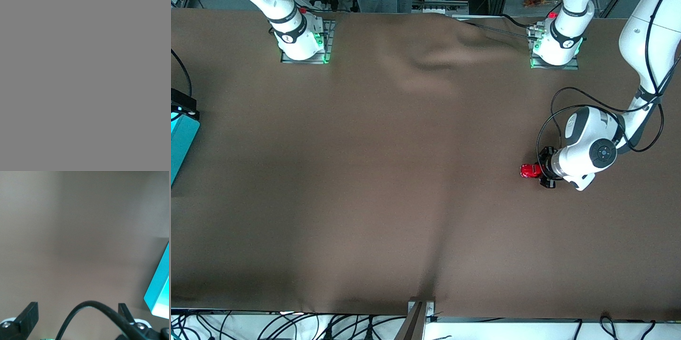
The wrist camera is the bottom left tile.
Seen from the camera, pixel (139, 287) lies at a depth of 22.2 inches.
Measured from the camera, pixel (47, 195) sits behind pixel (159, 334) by 15.2 inches.
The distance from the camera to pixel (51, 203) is 19.4 inches.
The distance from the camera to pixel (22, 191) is 19.1 inches.
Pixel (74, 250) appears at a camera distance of 20.9 inches.
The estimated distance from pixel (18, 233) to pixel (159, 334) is 21.2 inches.
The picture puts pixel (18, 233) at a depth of 20.5 inches.
